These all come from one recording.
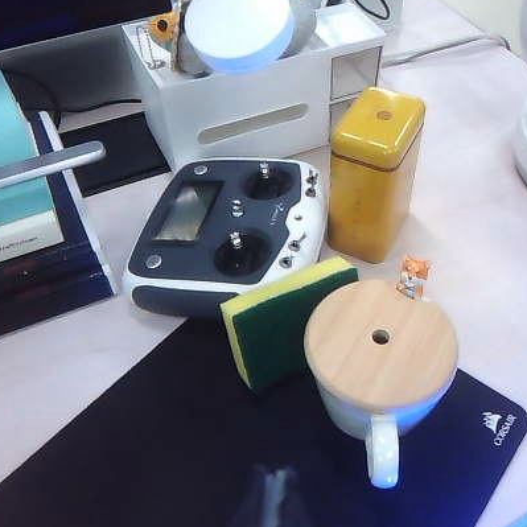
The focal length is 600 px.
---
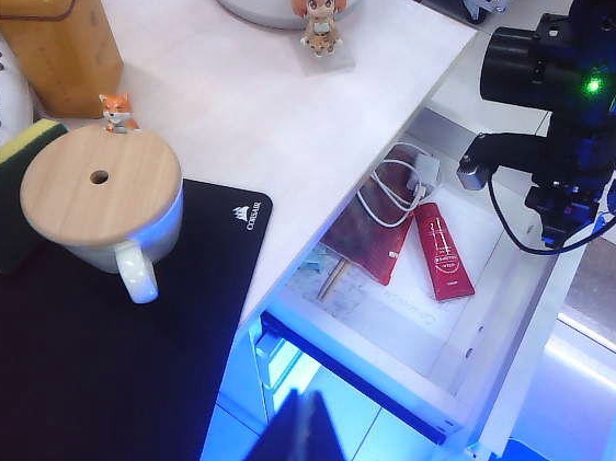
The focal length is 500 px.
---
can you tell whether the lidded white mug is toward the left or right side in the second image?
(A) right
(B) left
B
